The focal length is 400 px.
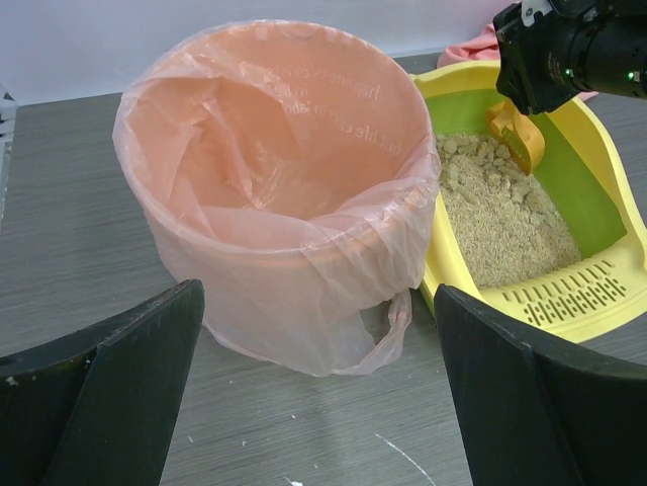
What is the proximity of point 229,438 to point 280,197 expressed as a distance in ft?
0.88

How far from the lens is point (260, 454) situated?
0.41m

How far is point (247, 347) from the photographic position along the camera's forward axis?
33.6 centimetres

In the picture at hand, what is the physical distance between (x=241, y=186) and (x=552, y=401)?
0.41 m

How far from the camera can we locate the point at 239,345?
33.9cm

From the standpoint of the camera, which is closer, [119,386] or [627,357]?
[119,386]

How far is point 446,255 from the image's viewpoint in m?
0.41

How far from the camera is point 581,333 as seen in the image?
39.8 cm

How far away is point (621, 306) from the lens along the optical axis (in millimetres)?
409

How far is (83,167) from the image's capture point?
56.7cm

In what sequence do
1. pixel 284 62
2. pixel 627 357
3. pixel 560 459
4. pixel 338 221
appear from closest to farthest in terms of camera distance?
pixel 560 459
pixel 338 221
pixel 284 62
pixel 627 357

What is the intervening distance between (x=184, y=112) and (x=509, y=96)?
330mm

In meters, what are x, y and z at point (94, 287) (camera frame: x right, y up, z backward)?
(-0.283, -0.053, -0.486)

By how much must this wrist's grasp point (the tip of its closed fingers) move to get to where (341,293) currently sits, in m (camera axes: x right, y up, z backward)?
(0.015, -0.018, -0.138)

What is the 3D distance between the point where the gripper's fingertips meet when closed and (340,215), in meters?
0.12

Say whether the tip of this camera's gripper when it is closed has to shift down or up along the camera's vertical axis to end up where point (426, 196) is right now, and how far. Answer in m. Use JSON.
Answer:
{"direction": "up", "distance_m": 0.049}

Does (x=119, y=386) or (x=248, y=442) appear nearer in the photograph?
(x=119, y=386)

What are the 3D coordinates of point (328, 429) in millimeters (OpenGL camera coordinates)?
(5, -201, -427)

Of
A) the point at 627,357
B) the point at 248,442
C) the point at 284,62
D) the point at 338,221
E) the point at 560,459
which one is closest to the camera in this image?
the point at 560,459

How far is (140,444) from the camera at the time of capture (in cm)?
9.8

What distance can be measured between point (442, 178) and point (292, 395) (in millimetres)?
357

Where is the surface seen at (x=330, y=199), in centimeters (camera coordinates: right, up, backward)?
(0.7, 4.9, -43.4)

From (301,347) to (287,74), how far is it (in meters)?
0.26

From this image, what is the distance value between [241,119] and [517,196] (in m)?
0.40

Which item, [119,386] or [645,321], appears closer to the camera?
[119,386]

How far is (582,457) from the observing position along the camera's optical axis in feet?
0.22

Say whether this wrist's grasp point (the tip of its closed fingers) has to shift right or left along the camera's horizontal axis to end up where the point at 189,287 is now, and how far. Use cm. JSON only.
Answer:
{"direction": "left", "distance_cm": 4.3}
